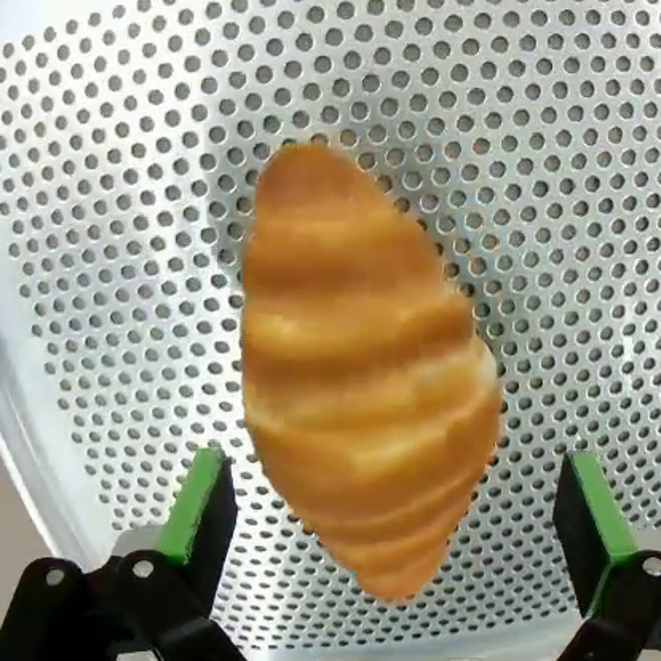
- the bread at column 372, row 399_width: 6.3 cm
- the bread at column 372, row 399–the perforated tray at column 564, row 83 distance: 10.2 cm
